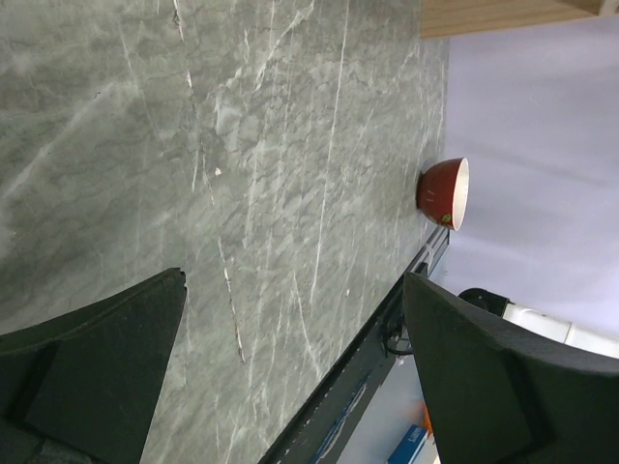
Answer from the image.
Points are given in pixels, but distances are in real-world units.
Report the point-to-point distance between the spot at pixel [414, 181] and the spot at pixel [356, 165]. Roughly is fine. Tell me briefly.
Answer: About 216 millimeters, straight-line.
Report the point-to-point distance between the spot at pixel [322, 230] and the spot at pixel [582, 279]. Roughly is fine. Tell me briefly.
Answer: About 653 millimeters, straight-line.
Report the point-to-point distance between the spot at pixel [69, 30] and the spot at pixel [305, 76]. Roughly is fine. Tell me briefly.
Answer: About 182 millimeters, straight-line.
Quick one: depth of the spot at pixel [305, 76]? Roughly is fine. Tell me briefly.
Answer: I'd say 305 millimeters.
